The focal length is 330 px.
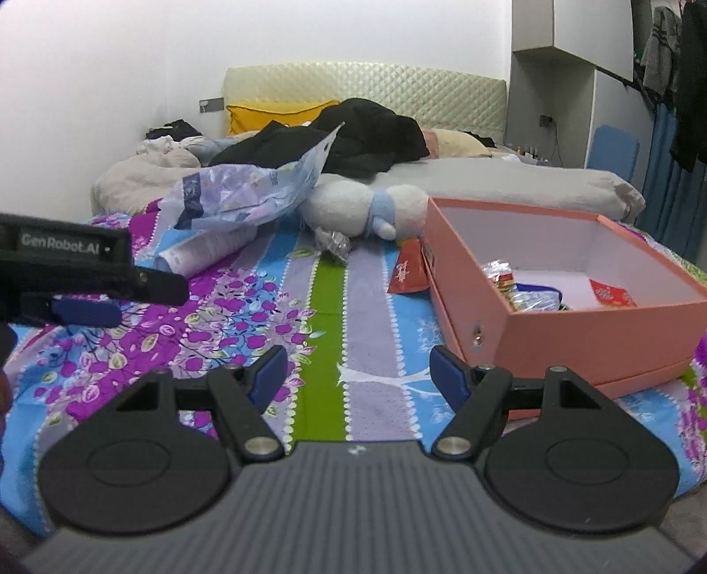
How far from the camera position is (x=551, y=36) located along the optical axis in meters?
1.22

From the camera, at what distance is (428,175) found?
0.86 m

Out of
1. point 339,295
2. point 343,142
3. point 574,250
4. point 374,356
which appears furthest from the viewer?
point 343,142

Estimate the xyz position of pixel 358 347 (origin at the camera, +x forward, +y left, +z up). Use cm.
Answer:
(34.5, 0.0, -7.9)

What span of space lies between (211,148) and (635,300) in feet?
4.07

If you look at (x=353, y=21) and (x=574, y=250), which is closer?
(x=574, y=250)

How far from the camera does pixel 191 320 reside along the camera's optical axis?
0.36 meters

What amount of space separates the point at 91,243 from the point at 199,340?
0.834 feet

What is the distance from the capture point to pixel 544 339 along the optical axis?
209 millimetres

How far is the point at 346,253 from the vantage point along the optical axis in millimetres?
499

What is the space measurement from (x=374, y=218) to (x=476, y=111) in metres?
1.74

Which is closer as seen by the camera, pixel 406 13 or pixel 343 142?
pixel 343 142

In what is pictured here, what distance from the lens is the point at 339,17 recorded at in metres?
1.58

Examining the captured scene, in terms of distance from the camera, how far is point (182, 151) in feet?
3.05

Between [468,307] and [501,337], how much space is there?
7.4 cm

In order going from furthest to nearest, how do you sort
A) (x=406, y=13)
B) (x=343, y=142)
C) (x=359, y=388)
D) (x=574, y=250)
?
(x=406, y=13) → (x=343, y=142) → (x=574, y=250) → (x=359, y=388)

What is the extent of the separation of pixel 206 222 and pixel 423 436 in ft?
1.30

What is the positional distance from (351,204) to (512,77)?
1.99m

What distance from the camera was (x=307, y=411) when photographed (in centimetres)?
26.1

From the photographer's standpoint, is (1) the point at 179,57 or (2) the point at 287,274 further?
(1) the point at 179,57

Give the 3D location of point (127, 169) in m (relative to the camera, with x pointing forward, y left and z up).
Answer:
(0.739, 0.665, 0.298)

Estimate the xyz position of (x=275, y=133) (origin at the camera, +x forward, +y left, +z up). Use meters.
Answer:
(0.847, 0.232, 0.395)

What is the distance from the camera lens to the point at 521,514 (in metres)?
0.04
